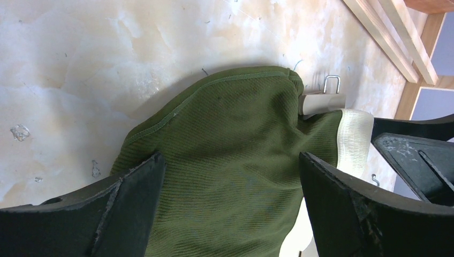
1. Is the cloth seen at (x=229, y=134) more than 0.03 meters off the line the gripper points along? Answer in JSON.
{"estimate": false}
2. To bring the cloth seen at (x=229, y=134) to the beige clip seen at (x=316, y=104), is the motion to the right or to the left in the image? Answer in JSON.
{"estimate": "right"}
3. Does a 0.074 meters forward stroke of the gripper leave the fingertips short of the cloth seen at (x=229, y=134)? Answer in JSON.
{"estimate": false}
